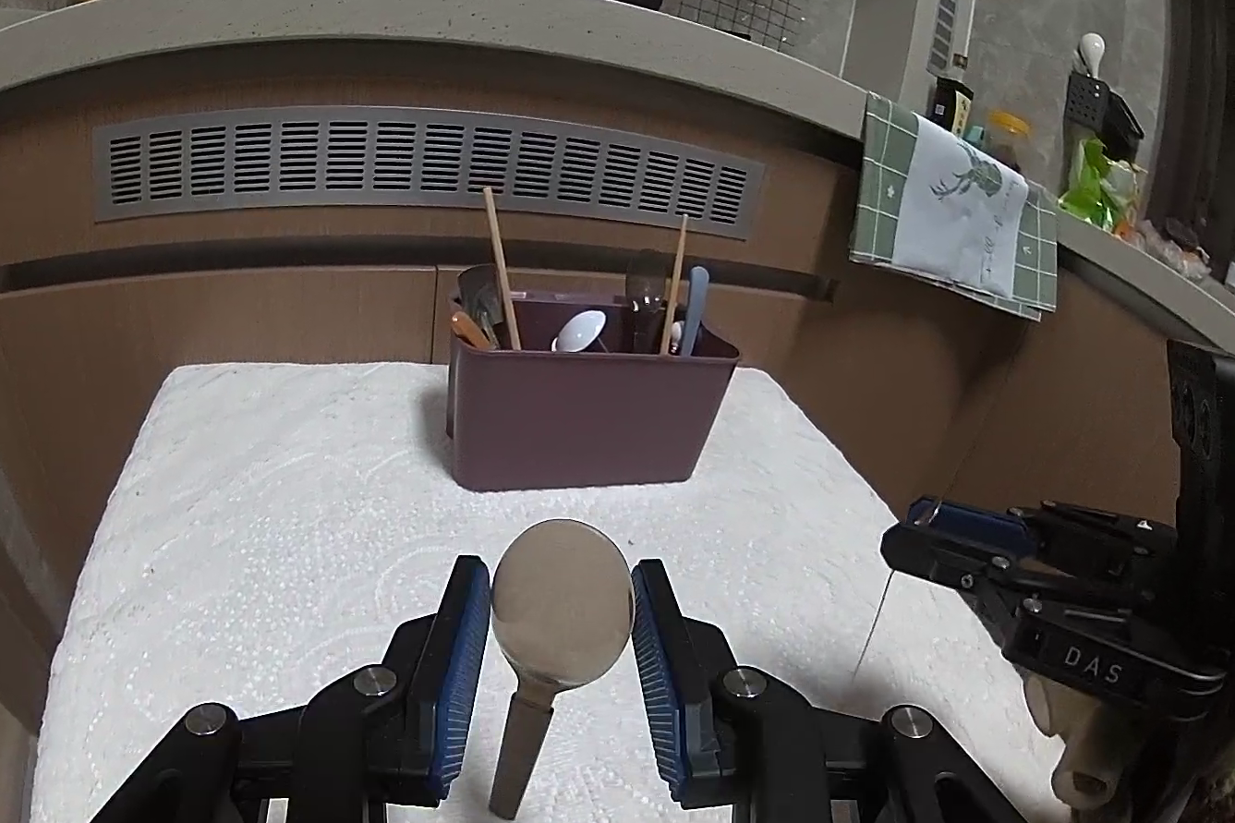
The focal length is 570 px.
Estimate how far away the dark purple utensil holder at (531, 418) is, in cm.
37.7
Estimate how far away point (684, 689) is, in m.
0.08
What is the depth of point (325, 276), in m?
0.43
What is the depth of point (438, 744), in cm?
7.0
